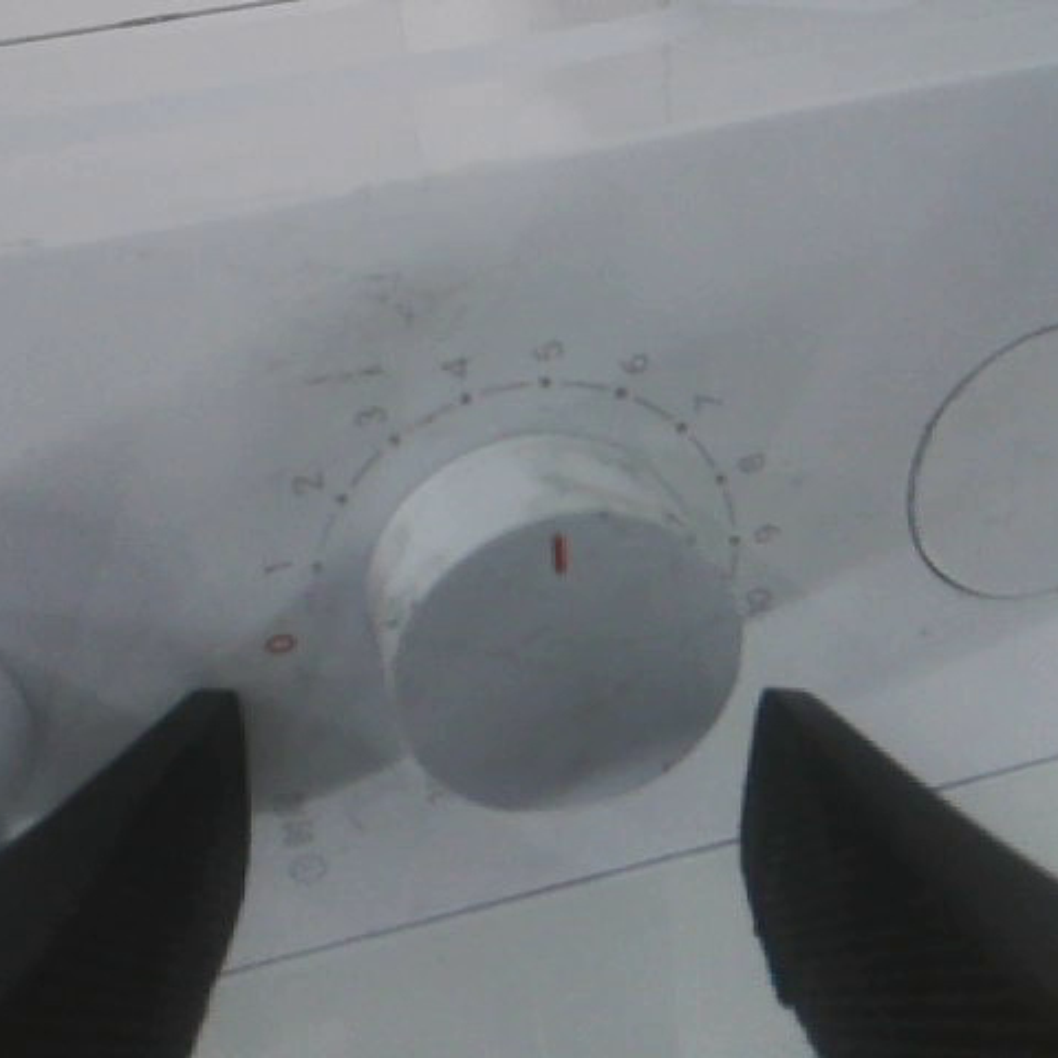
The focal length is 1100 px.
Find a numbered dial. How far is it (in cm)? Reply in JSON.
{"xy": [556, 640], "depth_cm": 10.7}
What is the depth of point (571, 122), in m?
0.12
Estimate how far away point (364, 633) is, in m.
0.12
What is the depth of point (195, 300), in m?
0.10
